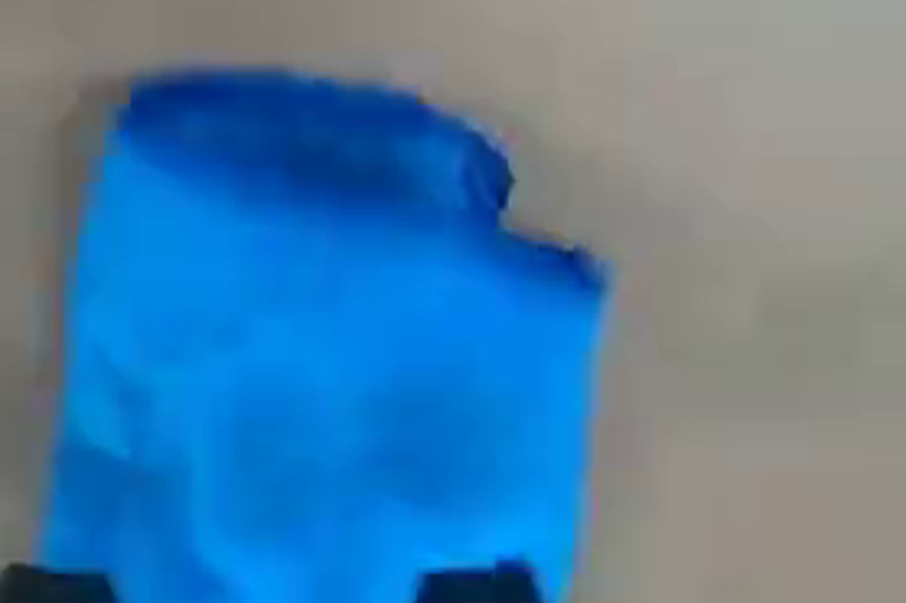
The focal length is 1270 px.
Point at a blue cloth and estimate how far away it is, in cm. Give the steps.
Position in the image: (327, 373)
Edges: (60, 436), (578, 497)
Apparent span = √((578 − 60)² + (497 − 436)²) = 522 px
Physical span ≈ 9.8 cm
Depth = focal length × physical span ÷ apparent span = 1270 × 9.8 ÷ 522 = 23.8 cm
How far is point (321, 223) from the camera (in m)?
0.212
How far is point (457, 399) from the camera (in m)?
0.230
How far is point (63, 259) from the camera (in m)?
0.247
